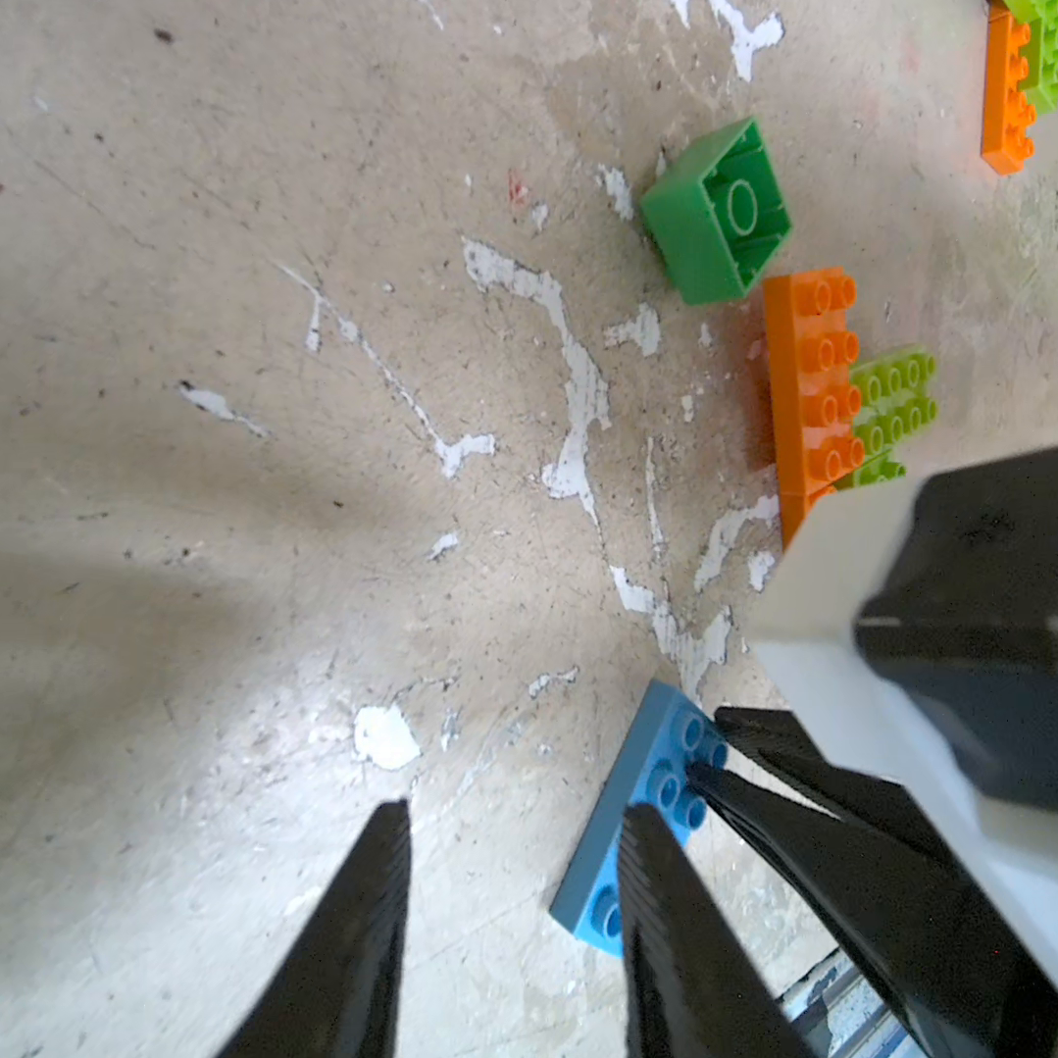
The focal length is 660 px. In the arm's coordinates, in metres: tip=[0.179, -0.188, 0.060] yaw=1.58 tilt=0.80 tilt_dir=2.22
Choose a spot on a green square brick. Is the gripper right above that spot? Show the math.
Green square brick: pixel (716, 213)
Going straight down, the gripper lands at: (361, 728)
Offset right in the picture ≈ 0.088 m
Offset up in the picture ≈ 0.110 m
Picture right, in the arm's axes = (cos(yaw), sin(yaw)) = (cos(1.58), sin(1.58)) = (-0.009, 1.000)
Picture up, in the arm's axes = (-sin(yaw), cos(yaw)) = (-1.000, -0.009)
Move = offset right × picture right + offset up × picture up = 0.088 × (-0.009, 1.000) + 0.110 × (-1.000, -0.009) = (-0.111, 0.087) m
Goal = tip + move = (0.179, -0.188) + (-0.111, 0.087) = (0.068, -0.101) m
Distance to move = √((-0.111)² + 0.087²) = 0.141 m
Lined up (within 0.02 m)? 0.141 ≥ 0.02, so no
